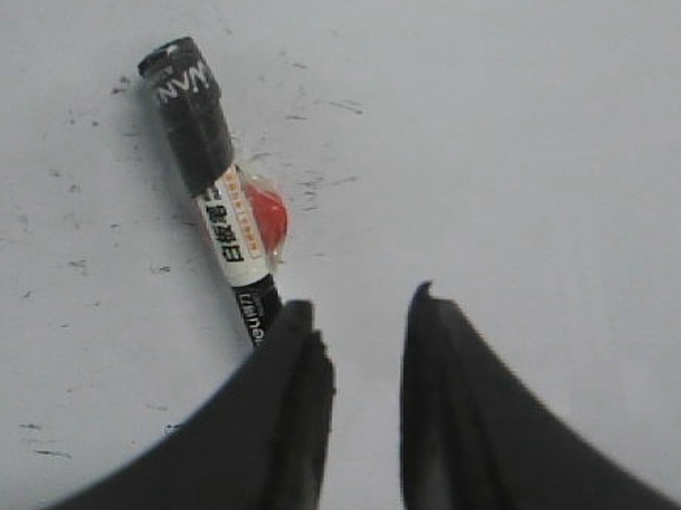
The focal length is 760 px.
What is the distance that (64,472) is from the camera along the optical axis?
1.026ft

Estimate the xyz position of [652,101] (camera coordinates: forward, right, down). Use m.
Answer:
(0.272, 0.114, -0.056)

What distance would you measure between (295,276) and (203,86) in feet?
0.282

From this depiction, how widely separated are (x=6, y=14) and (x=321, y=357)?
192 millimetres

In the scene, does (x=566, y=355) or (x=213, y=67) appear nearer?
(x=213, y=67)

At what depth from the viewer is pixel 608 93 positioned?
270 millimetres

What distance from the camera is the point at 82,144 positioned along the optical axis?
26.2cm

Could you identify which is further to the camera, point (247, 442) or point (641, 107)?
point (641, 107)

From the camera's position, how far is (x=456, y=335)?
0.101m

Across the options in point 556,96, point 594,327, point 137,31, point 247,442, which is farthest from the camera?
point 594,327

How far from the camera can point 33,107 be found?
255mm

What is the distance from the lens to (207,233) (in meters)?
0.279

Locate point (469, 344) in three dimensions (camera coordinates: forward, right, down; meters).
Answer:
(0.099, 0.017, 0.011)

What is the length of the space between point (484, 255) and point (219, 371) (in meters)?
0.111

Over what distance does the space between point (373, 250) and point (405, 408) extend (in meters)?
0.175

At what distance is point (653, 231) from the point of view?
293 millimetres

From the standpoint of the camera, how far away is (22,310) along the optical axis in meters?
0.284

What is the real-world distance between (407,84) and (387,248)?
2.48 inches

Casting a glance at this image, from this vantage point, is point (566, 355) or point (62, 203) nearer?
point (62, 203)

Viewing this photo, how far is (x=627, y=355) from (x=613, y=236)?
0.177ft

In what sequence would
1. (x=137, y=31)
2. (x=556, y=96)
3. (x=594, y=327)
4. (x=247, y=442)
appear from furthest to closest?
(x=594, y=327)
(x=556, y=96)
(x=137, y=31)
(x=247, y=442)

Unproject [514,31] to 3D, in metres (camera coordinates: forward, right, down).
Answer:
(0.258, 0.061, -0.078)

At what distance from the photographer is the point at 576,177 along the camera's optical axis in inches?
11.08
